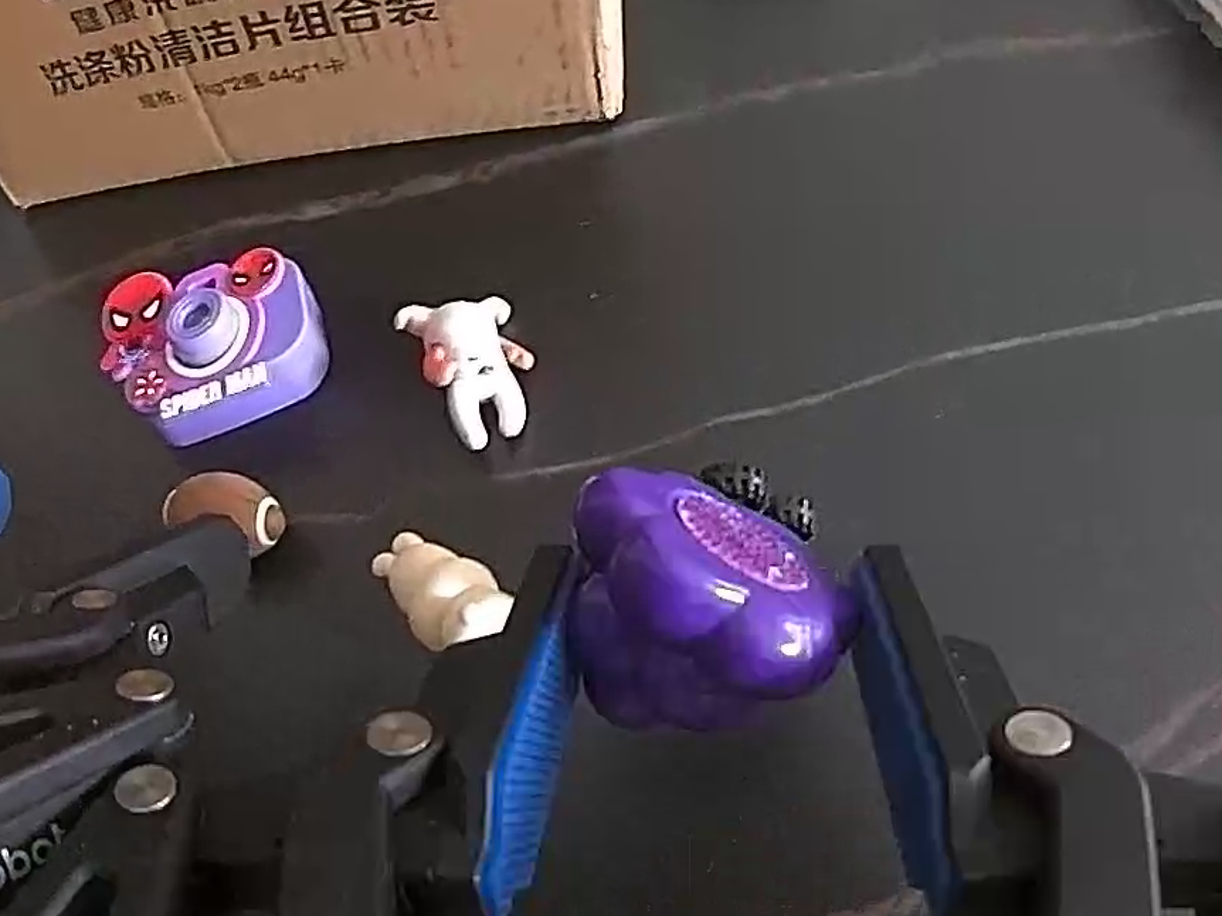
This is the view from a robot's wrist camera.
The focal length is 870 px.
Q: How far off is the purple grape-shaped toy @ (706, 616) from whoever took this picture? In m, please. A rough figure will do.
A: Approximately 0.09 meters.
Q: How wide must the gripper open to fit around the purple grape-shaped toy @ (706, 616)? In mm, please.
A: Approximately 35 millimeters.
